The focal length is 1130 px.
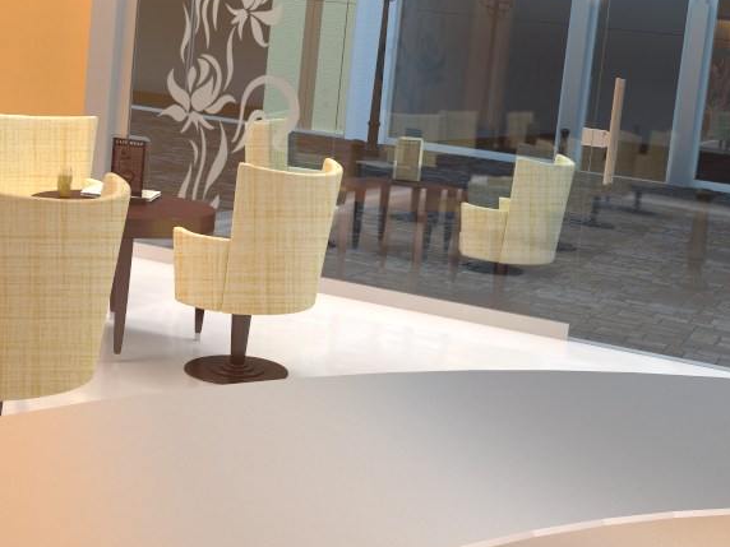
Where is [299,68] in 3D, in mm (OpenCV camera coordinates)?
(-413, -1293, 7114)

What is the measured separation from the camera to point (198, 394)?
141 centimetres

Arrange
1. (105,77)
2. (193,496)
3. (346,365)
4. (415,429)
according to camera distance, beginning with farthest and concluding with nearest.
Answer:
1. (105,77)
2. (346,365)
3. (415,429)
4. (193,496)

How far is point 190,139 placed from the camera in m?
7.52

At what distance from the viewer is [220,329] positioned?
6.13 m

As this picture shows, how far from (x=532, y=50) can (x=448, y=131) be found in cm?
71

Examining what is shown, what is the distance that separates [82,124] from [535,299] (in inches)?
109

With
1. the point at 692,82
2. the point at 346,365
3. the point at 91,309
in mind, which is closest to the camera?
the point at 91,309

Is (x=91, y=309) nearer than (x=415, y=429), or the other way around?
(x=415, y=429)

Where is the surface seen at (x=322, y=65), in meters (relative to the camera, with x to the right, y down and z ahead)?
(-0.27, -1.30, 7.04)

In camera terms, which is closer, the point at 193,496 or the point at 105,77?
the point at 193,496

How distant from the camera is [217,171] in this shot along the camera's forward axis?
747cm

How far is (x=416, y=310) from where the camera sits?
6973 millimetres

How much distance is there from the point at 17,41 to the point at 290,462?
6423 millimetres

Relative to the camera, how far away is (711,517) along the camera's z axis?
118cm

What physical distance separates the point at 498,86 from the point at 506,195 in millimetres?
650

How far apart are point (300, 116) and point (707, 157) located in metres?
2.55

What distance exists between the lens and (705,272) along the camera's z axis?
6.19m

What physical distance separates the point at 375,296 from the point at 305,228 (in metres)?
2.12

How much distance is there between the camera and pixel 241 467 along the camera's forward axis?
46.9 inches

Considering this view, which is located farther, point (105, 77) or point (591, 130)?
point (105, 77)

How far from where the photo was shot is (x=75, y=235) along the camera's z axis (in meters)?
3.60

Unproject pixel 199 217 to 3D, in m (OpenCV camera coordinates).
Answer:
(-0.78, -0.27, 5.46)
